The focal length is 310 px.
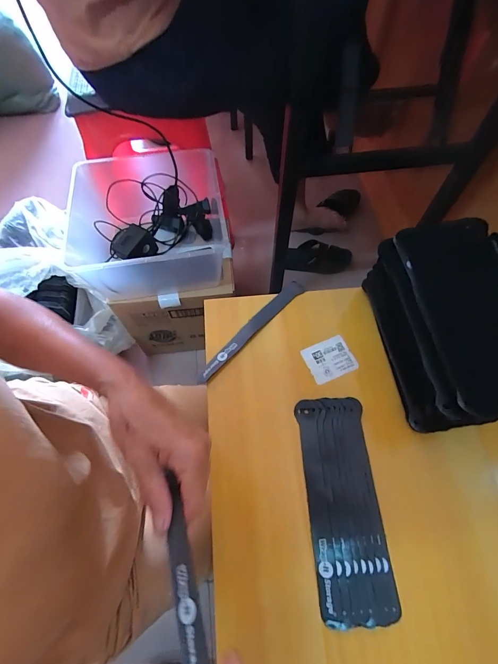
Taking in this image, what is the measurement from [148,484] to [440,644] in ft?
1.012

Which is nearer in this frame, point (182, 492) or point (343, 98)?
point (182, 492)

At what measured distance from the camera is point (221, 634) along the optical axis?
0.272 meters

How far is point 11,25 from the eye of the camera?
140.3 cm

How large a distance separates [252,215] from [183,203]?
833 millimetres

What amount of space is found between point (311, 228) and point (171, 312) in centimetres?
67.3

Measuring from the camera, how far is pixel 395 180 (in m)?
1.157

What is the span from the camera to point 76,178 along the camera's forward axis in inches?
26.95

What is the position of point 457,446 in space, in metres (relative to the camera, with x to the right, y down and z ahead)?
(0.241, 0.132, 0.363)

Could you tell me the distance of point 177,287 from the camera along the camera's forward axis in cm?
68.4

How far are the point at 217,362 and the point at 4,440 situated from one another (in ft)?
0.718

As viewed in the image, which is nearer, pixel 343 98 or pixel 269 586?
pixel 269 586

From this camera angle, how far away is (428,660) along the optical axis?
28.2 cm

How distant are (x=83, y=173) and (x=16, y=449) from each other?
659 mm

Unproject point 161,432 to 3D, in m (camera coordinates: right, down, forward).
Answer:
(-0.065, 0.074, 0.232)

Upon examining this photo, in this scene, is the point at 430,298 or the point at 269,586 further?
the point at 430,298

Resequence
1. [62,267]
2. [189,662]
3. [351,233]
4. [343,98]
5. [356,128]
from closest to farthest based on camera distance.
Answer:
[189,662], [62,267], [343,98], [356,128], [351,233]

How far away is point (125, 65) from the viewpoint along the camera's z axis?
2.149ft

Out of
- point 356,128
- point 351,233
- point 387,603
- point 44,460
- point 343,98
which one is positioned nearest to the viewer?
point 44,460

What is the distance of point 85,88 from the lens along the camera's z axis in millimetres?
709

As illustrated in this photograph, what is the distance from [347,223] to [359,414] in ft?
3.097

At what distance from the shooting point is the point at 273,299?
1.407ft

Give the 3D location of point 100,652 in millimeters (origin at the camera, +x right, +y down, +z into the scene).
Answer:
(-154, 331, 325)
